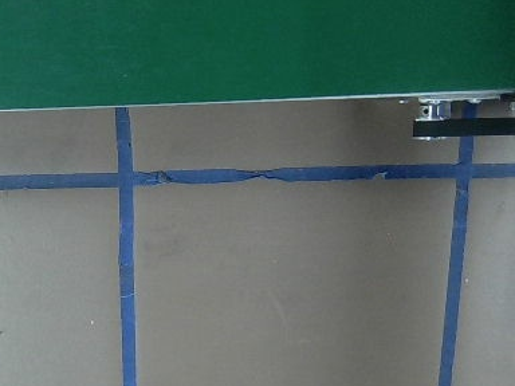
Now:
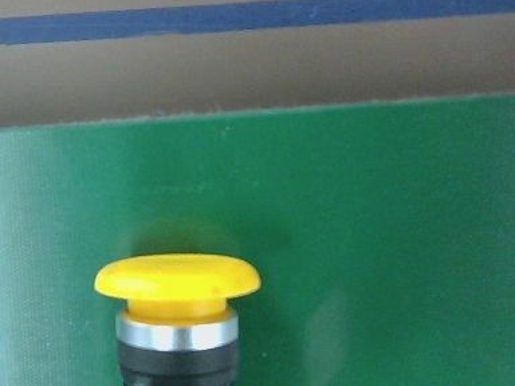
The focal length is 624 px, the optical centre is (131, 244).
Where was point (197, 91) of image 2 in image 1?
out of view
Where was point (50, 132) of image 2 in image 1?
out of view
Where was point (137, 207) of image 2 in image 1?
out of view
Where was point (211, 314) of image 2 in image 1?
out of view
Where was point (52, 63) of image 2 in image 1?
out of view
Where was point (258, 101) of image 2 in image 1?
out of view
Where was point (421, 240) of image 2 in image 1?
out of view
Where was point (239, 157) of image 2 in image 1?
out of view
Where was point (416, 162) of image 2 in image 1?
out of view
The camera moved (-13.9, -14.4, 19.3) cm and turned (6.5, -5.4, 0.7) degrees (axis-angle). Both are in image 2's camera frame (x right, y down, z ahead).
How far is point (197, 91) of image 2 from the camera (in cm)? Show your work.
In image 1: out of view, so can't triangulate
Estimated depth ≈ 23.5 cm
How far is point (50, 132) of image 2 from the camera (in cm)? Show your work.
In image 1: out of view, so can't triangulate
Estimated depth ≈ 17.0 cm
